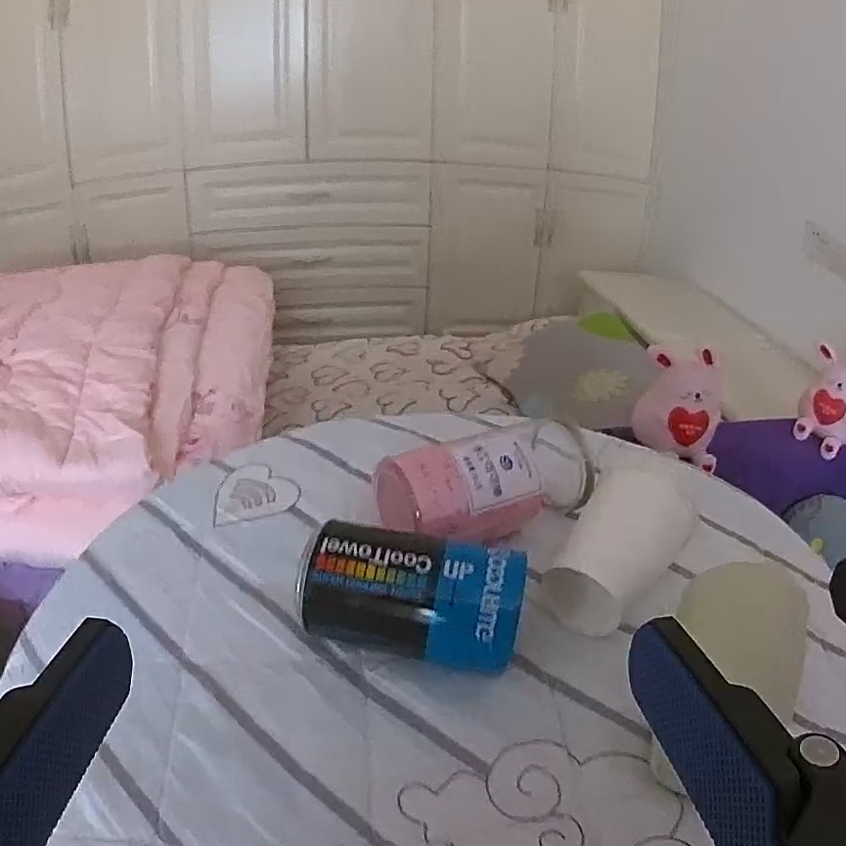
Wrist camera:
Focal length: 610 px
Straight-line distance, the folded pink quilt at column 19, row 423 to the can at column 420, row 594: seventy-five centimetres.
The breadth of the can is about six centimetres.
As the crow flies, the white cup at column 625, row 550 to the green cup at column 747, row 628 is nine centimetres.
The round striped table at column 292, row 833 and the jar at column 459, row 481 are twenty-one centimetres apart.
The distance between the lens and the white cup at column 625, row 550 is thirty-one centimetres.
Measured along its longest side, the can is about eleven centimetres.
